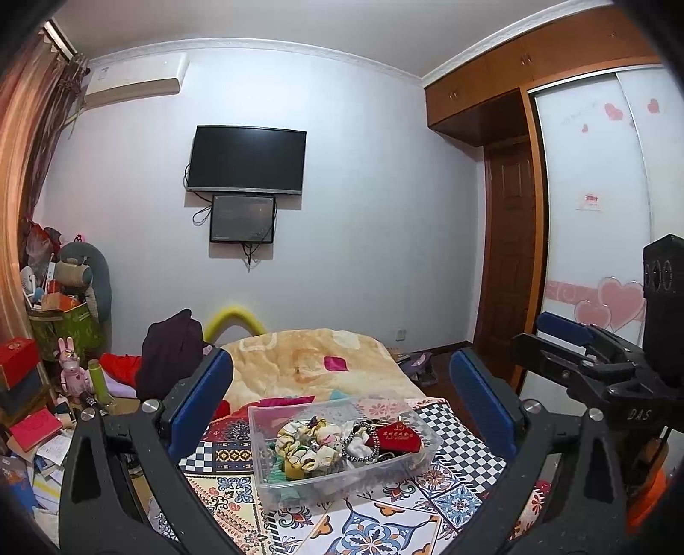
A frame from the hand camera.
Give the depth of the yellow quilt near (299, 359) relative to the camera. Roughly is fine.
91 centimeters
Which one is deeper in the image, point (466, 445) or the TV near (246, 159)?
the TV near (246, 159)
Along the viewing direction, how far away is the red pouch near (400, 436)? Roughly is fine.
31 centimeters
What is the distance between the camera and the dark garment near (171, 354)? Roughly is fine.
77 centimeters
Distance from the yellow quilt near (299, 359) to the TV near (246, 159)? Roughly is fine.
123 centimeters
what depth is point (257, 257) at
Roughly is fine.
162 centimeters
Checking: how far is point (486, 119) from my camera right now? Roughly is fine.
159 centimeters
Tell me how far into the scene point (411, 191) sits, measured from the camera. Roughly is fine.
198 centimeters
